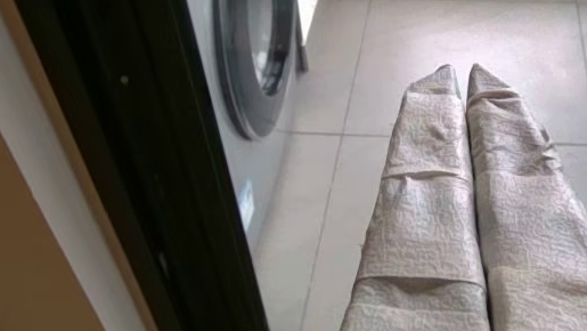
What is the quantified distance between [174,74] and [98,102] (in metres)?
0.082

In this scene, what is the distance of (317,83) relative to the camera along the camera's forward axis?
190.0 centimetres

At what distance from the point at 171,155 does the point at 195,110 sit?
0.275ft

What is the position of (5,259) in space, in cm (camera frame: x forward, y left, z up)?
(85.5, 30.3, -10.2)

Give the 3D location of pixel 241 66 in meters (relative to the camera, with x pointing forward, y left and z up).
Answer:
(1.245, 0.079, 0.157)

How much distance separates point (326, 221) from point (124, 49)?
2.855 feet

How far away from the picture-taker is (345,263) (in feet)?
4.966

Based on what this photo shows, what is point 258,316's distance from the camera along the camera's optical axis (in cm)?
114.3

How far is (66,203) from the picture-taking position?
0.834 meters

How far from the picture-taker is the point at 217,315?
3.702ft

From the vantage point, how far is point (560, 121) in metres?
1.512

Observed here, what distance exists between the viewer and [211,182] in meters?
0.931

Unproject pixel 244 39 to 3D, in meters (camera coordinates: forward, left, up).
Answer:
(1.249, 0.074, 0.203)

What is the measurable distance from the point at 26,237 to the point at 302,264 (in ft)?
2.590

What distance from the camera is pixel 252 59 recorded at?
1290 millimetres

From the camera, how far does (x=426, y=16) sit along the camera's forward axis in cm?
189.7
